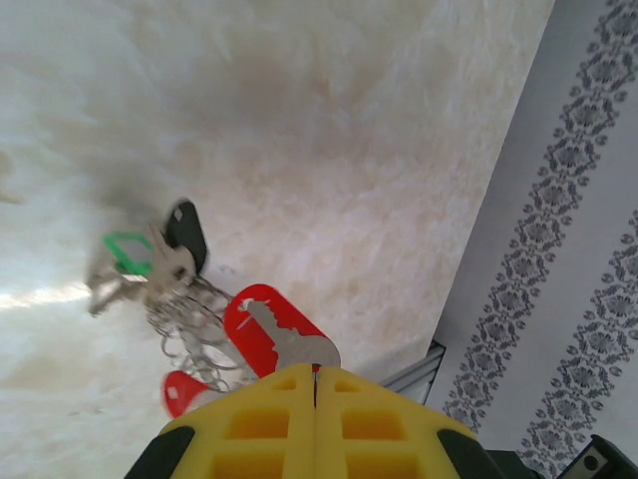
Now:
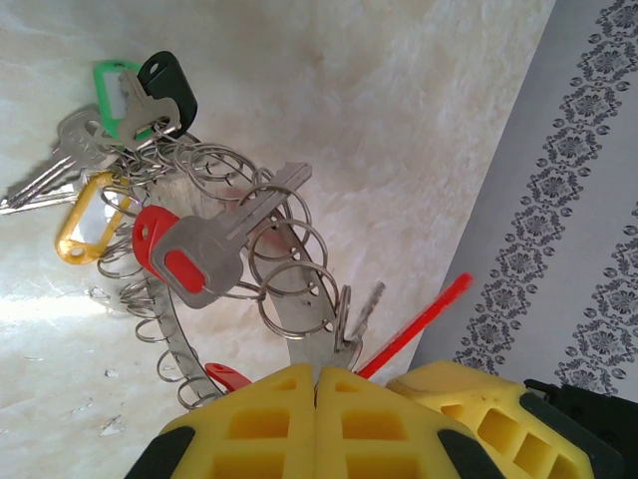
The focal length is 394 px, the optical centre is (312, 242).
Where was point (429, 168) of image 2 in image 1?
[439, 156]
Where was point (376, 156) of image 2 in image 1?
[385, 156]
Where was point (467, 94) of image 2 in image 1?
[473, 81]
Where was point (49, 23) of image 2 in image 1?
[111, 113]
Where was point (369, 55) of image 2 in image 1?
[371, 71]
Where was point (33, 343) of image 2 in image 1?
[119, 346]
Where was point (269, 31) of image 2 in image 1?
[279, 74]
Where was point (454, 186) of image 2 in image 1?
[466, 167]
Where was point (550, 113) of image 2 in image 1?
[566, 82]
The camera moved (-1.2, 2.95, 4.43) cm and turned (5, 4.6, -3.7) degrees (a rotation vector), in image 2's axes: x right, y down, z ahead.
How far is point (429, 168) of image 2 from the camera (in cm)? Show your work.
In image 1: (439, 156)
Lens distortion: small
With the camera's turn undone = (439, 156) rotated by (-5, -4.6, 3.7) degrees = (407, 200)
Disparity in y = 200 - 168 = 32 px
Pixels from centre = 200 - 242 = -42 px
Depth = (focal length * move down - pixels from centre * move ahead) / disparity = (394 * 2.95 - (-42) * 4.43) / 32 = (1162.3 - (-186.06)) / 32 = 1348.36 / 32 = 42.1 cm
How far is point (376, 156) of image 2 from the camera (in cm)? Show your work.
In image 1: (385, 156)
Lens distortion: small
With the camera's turn undone = (385, 156) rotated by (-5, -4.6, 3.7) degrees = (356, 196)
Disparity in y = 196 - 156 = 40 px
Pixels from centre = 196 - 242 = -46 px
Depth = (focal length * move down - pixels from centre * move ahead) / disparity = (394 * 2.95 - (-46) * 4.43) / 40 = (1162.3 - (-203.78)) / 40 = 1366.08 / 40 = 34.2 cm
